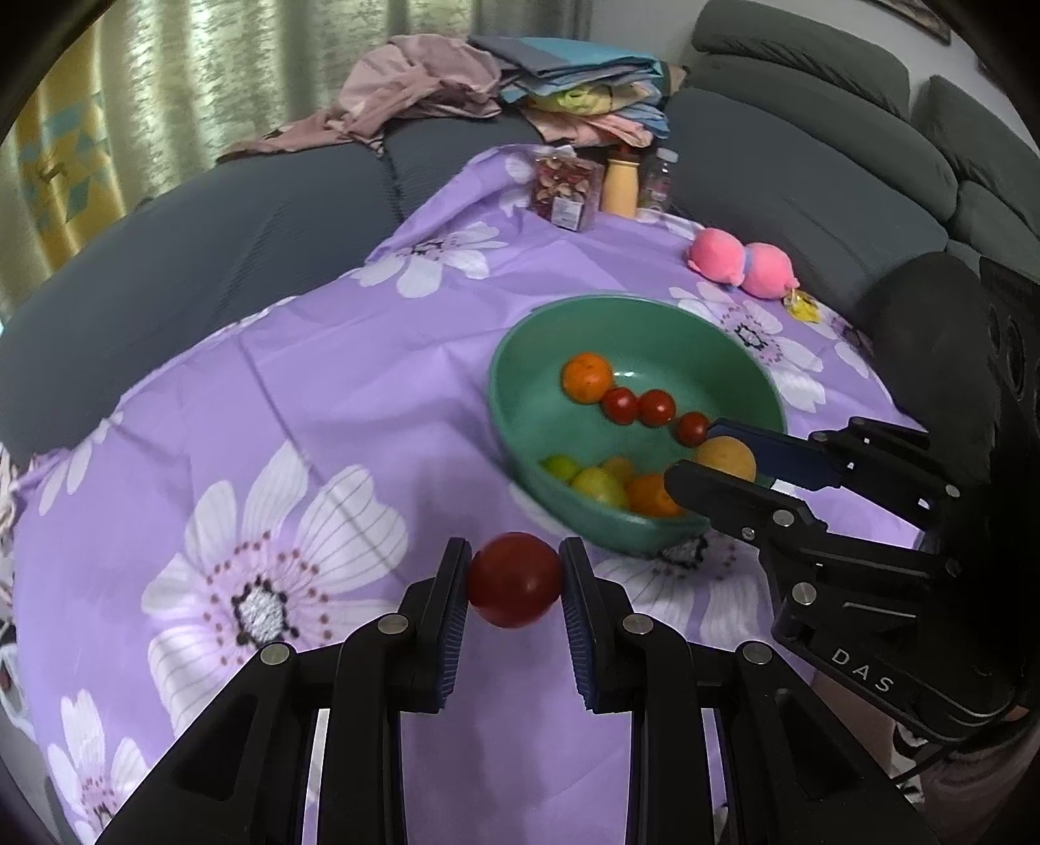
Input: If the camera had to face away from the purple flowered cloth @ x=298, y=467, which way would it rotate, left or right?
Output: right
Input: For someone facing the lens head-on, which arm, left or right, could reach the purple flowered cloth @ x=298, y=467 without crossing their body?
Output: right
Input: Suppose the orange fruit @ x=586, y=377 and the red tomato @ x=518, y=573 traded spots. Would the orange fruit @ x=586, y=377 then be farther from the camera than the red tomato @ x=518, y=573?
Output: no
